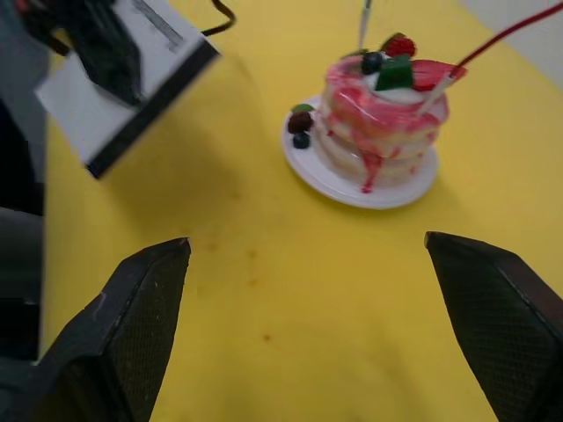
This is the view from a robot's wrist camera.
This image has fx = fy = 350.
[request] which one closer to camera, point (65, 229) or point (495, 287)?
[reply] point (495, 287)
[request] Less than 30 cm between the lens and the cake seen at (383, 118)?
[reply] yes
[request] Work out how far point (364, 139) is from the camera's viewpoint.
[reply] approximately 21.3 cm
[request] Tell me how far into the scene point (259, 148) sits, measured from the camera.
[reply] approximately 26.4 cm
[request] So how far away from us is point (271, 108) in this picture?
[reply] approximately 29.1 cm
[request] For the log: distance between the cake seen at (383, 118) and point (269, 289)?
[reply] approximately 12.1 cm
